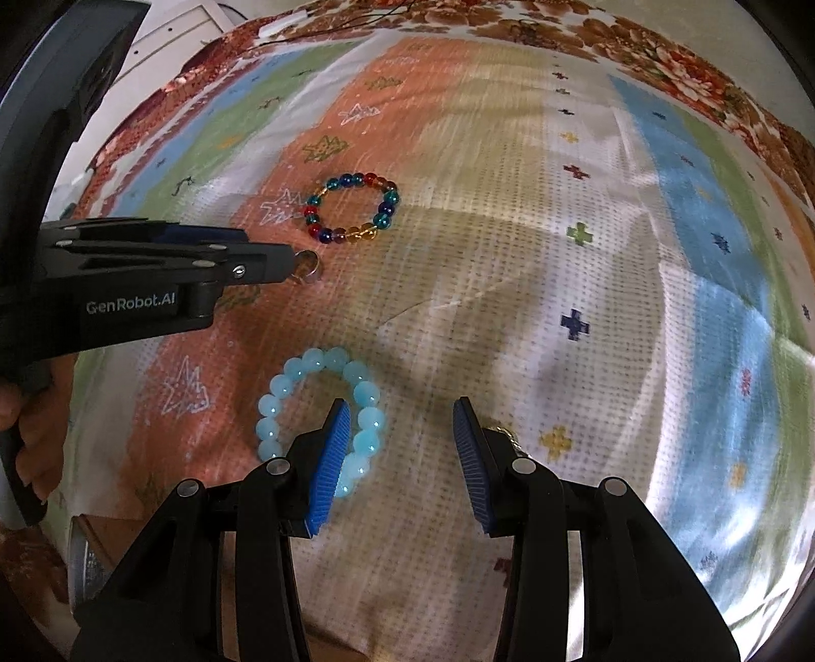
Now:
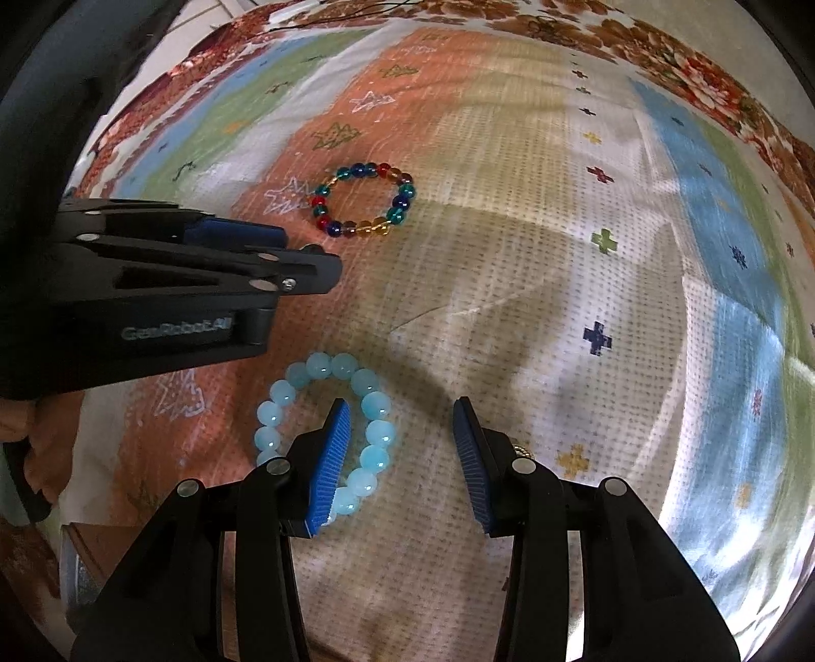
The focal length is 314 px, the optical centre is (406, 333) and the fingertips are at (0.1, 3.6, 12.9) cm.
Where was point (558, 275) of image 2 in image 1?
[534, 267]
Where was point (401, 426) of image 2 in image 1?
[390, 412]
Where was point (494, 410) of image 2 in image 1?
[476, 393]
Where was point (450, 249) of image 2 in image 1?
[431, 249]
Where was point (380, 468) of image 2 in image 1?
[372, 452]
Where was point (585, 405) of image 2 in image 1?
[565, 387]
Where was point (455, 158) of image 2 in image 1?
[436, 165]
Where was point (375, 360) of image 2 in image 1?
[365, 353]
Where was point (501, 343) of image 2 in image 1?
[481, 332]
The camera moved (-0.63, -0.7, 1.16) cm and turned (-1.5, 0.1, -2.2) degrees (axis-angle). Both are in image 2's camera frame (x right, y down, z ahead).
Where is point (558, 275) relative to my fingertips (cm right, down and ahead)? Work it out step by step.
In image 1: (534, 267)
Lens distortion: too large to triangulate
Depth ≈ 13.8 cm
Right of the camera ≈ 7.4 cm
Down from the camera ≈ -2.8 cm
Offset = (right, down, depth) − fingertips = (7.4, -2.8, 13.8) − (0.1, 3.6, 12.9) = (7.3, -6.4, 0.9) cm
Would closing now pinch that exact spot? no
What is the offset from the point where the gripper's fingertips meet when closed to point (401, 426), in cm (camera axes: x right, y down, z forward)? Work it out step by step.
In image 1: (390, 412)
Lens distortion: small
With the camera's turn undone = (390, 412) rotated by (1.5, -0.1, 2.2) degrees = (387, 403)
Parallax in y = 403 − 426 = -23 px
Pixels from centre = 403 − 333 = 70 px
Depth = (focal length × move down − pixels from centre × move ahead) / parallax = (314 × (-0.7) − 70 × 1.16) / (-23) = (-219.8 − 81.2) / (-23) = -301 / (-23) = 13.1 cm
Right of the camera = (x − centre x) × depth / focal length = (401 − 406) × 13.1 / 314 = -0.2 cm
Down from the camera = (y − centre y) × depth / focal length = (426 − 333) × 13.1 / 314 = 3.9 cm
Offset = (right, down, depth) − fingertips = (-0.2, 3.9, 13.1) − (0.1, 3.6, 12.9) = (-0.3, 0.3, 0.2) cm
Would closing now pinch that exact spot? yes
